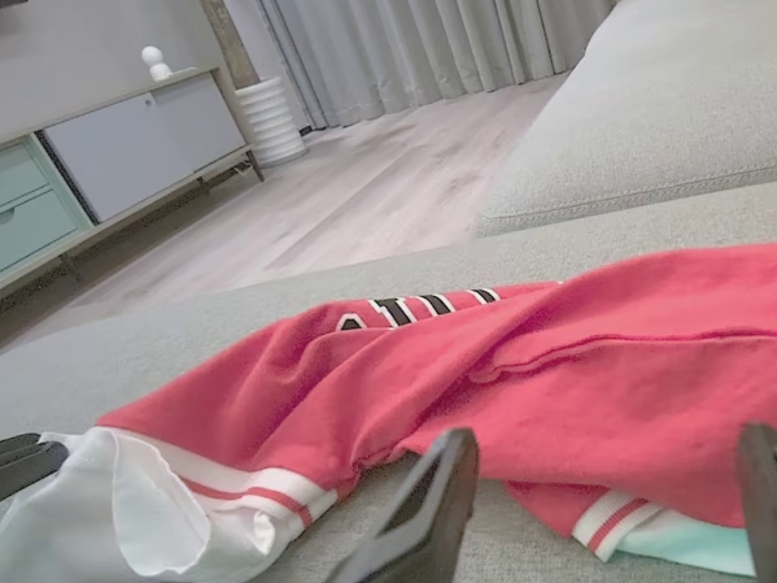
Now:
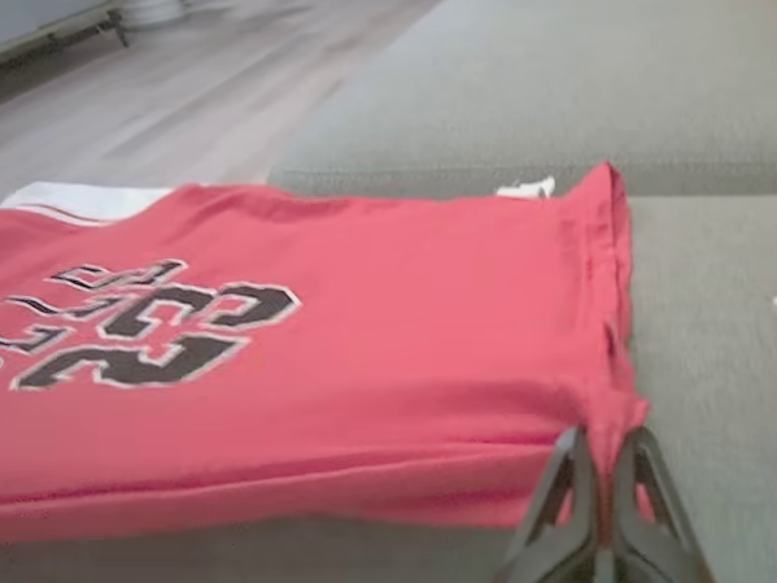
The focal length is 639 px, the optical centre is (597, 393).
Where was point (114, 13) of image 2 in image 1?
[250, 154]
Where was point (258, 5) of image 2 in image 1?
[367, 131]
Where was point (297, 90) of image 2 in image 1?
[419, 191]
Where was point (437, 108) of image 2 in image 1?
[615, 146]
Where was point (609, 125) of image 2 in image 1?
[774, 132]
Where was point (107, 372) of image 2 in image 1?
hidden
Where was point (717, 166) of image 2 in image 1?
out of view
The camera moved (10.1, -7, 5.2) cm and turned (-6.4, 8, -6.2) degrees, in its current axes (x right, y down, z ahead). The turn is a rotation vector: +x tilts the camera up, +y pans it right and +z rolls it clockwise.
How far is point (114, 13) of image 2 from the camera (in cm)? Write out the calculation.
In image 1: (250, 154)
Lens distortion: too large to triangulate
Depth ≈ 242.7 cm
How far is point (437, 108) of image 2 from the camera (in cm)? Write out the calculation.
In image 1: (615, 146)
Lens distortion: small
Without the rotation = (615, 146) rotated by (6.4, -8, 6.2) degrees = (556, 58)
Parallax in x = 556 − 437 = 119 px
Pixels from centre = 556 − 597 = -41 px
Depth = (focal length × move right − pixels from centre × move ahead) / parallax = (639 × 10.1 − (-41) × 5.2) / 119 = (6453.9 − (-213.2)) / 119 = 6667.1 / 119 = 56.0 cm
